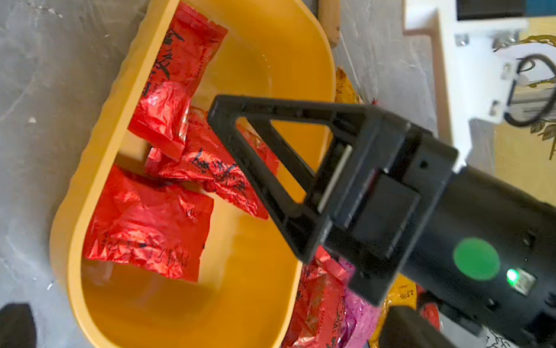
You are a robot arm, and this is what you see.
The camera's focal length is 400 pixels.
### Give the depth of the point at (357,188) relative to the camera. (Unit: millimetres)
166

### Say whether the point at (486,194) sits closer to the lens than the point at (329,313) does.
Yes

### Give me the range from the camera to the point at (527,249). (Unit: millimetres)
181

